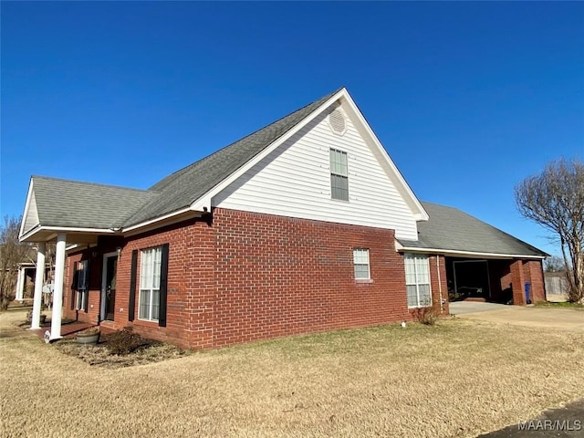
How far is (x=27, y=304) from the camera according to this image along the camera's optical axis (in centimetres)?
2766

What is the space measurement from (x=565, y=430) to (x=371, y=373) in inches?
110

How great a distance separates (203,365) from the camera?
7004mm

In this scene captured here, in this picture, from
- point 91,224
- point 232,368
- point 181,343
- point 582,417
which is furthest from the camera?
point 91,224

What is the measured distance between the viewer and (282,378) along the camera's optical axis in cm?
611

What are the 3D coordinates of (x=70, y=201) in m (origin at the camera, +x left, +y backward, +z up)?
(6.81, -11.70, 0.55)

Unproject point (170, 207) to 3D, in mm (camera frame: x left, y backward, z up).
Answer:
(3085, -9625, 289)

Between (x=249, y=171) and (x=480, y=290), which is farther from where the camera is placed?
(x=480, y=290)

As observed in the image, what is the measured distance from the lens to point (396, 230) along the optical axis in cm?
1398

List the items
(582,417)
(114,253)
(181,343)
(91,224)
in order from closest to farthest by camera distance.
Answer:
(582,417) < (181,343) < (91,224) < (114,253)

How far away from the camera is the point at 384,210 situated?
13633 millimetres

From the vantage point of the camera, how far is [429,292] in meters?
14.8

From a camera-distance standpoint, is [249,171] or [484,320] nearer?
[249,171]

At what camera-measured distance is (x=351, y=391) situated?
544 cm

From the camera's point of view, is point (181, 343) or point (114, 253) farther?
point (114, 253)

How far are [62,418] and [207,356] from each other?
3.46m

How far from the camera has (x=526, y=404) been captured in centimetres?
488

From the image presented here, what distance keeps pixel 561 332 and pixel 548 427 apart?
8.34 meters

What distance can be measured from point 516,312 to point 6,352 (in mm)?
18851

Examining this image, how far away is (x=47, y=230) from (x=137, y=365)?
18.0ft

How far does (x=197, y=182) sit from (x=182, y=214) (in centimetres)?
215

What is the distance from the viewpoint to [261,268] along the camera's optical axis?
9.67m

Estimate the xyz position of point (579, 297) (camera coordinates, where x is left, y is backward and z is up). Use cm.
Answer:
(-1611, -2127, -442)
